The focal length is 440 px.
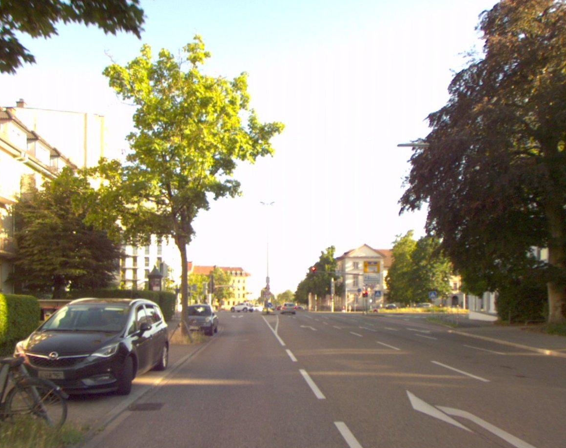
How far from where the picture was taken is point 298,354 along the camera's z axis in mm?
13596

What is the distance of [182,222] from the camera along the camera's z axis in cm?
1838

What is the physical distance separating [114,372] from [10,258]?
22.6 m

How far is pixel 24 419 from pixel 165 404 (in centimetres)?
280

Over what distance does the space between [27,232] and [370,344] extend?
61.5 ft

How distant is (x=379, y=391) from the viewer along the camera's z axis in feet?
26.0

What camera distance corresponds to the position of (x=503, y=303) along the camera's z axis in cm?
3175

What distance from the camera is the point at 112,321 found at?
359 inches

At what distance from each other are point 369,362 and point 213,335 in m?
10.6

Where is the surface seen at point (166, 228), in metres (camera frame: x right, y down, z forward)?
(-4.76, 0.21, 17.74)

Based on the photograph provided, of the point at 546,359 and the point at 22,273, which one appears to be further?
the point at 22,273

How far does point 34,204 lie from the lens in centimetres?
2364

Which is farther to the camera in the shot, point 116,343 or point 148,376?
point 148,376

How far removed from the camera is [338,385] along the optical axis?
27.8 ft

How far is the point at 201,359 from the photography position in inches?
493

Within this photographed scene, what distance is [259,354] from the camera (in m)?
13.8

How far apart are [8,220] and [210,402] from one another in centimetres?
2342

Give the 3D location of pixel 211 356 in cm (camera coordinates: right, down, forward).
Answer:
(-230, 413, 1327)

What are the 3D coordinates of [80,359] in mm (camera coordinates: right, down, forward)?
(-3049, 1996, 6137)

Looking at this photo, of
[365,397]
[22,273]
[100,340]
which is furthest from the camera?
[22,273]

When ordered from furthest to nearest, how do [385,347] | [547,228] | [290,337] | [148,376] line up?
1. [547,228]
2. [290,337]
3. [385,347]
4. [148,376]

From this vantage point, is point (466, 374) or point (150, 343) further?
point (466, 374)

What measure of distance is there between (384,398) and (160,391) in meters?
4.16
